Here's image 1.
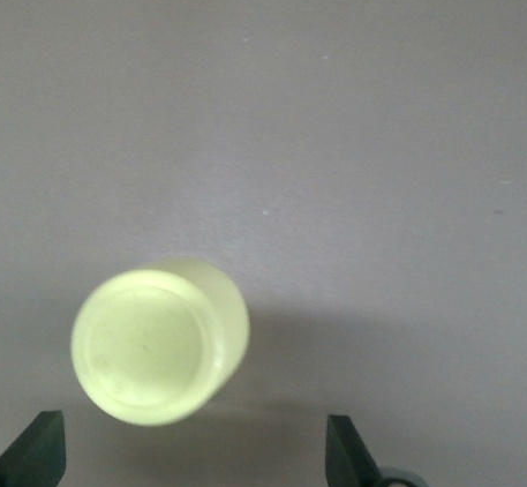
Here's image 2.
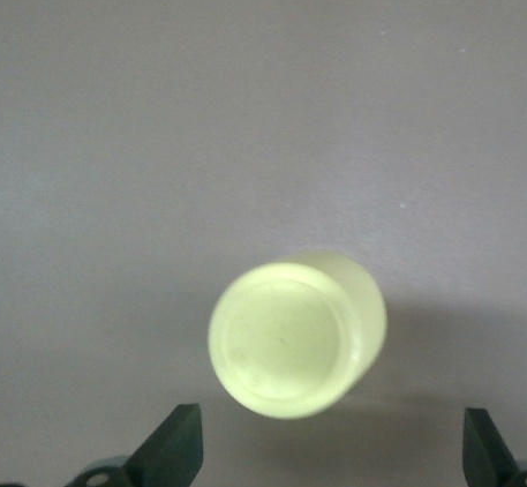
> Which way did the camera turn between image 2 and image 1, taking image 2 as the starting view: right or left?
Right.
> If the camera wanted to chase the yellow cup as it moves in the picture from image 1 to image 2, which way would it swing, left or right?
Right.
